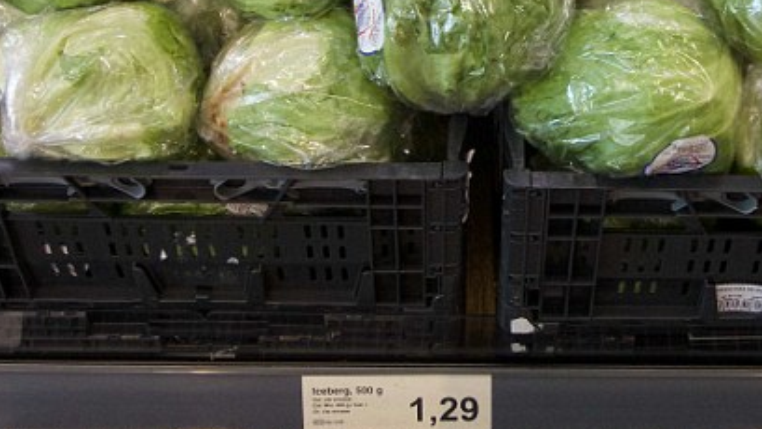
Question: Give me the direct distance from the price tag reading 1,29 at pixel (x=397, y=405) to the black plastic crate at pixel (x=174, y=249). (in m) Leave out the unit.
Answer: 0.199

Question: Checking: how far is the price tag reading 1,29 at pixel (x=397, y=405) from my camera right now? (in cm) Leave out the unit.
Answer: 131.7

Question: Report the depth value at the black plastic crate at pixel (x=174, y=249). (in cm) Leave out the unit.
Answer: 126.9

